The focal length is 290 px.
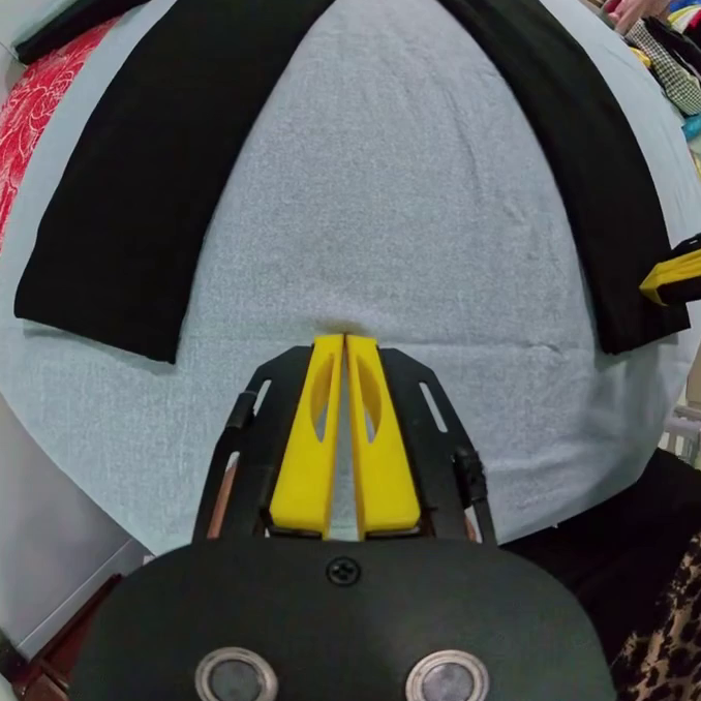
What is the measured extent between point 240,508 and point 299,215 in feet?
0.572

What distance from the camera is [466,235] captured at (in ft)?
0.616

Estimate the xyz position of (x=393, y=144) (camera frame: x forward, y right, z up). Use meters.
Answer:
(0.185, 0.033, 0.153)

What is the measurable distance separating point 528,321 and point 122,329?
0.290 m

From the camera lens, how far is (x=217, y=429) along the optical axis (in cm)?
17.6

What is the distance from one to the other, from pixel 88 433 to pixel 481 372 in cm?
30.2

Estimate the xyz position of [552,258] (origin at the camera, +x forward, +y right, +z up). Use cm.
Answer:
(19.3, 16.1, 7.2)

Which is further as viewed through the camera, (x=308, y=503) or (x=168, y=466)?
(x=168, y=466)

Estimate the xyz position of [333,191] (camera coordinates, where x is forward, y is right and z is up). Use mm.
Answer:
(182, -11, 108)

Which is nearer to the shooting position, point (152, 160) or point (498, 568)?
point (498, 568)

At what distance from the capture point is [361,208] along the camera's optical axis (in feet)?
0.600

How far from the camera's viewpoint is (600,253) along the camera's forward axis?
18.9 cm

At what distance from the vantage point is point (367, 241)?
0.183 m

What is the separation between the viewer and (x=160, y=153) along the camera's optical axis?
0.163 metres

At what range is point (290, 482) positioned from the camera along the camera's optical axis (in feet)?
0.223

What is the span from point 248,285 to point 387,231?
9.8 cm

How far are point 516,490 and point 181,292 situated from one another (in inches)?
11.15

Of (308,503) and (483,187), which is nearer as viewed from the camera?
(308,503)

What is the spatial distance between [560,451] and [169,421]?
11.79 inches

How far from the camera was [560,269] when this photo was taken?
0.194m

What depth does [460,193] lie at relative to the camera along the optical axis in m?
0.188
